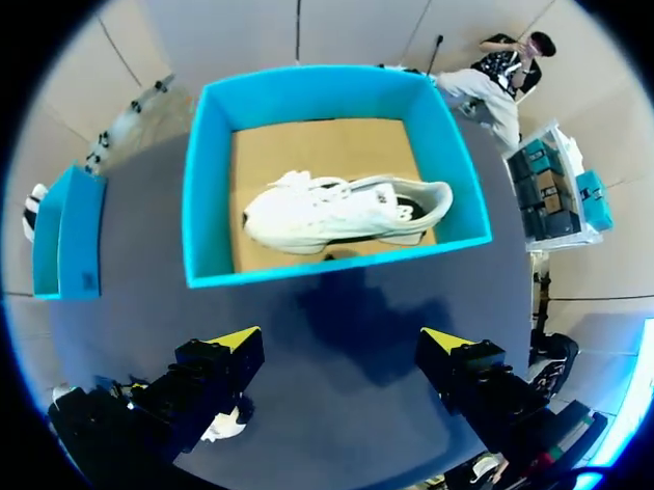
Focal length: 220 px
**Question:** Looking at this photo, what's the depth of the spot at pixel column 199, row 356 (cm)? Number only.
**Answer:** 6.6

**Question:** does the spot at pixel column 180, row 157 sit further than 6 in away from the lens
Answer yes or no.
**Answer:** yes

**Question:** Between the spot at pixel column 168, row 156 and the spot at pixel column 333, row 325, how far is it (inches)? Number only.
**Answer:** 19.1

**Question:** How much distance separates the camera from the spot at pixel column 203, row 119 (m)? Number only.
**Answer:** 0.239

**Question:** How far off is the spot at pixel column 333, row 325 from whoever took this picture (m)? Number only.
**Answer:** 0.337

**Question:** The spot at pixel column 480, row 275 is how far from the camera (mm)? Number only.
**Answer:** 369

